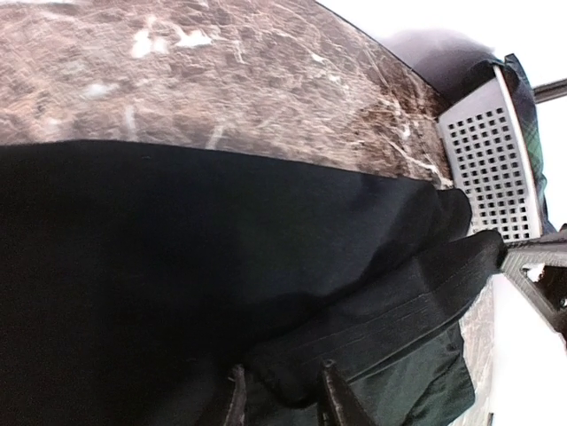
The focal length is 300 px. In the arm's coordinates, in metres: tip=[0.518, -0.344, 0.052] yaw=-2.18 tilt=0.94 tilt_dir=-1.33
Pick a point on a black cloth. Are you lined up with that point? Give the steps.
Black cloth: pixel (156, 262)
Spot straight below the gripper: (246, 363)
Error right in the picture: about -0.035 m
Error up in the picture: about 0.039 m
Picture right, in the arm's axes = (cos(yaw), sin(yaw)) = (cos(-2.18), sin(-2.18)) = (-0.572, -0.820)
Picture up, in the arm's axes = (-sin(yaw), cos(yaw)) = (0.820, -0.572)
Move = error right * picture right + error up * picture up = -0.035 * (-0.572, -0.820) + 0.039 * (0.820, -0.572) = (0.052, 0.006) m
New position = tip + move = (0.518, -0.344) + (0.052, 0.006) = (0.570, -0.338) m
Distance to move = sqrt(0.052^2 + 0.006^2) = 0.052 m
Lined up (within 0.02 m)? 0.052 >= 0.02, so no
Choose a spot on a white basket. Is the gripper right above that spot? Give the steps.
White basket: pixel (479, 128)
Spot straight below the gripper: (246, 363)
Error right in the picture: about 0.279 m
Error up in the picture: about 0.190 m
Picture right, in the arm's axes = (cos(yaw), sin(yaw)) = (cos(-2.18), sin(-2.18)) = (-0.572, -0.820)
Picture up, in the arm's axes = (-sin(yaw), cos(yaw)) = (0.820, -0.572)
Move = error right * picture right + error up * picture up = 0.279 * (-0.572, -0.820) + 0.190 * (0.820, -0.572) = (-0.004, -0.337) m
New position = tip + move = (0.518, -0.344) + (-0.004, -0.337) = (0.514, -0.681) m
Distance to move = sqrt((-0.004)^2 + (-0.337)^2) = 0.337 m
Lined up (within 0.02 m)? 0.337 >= 0.02, so no
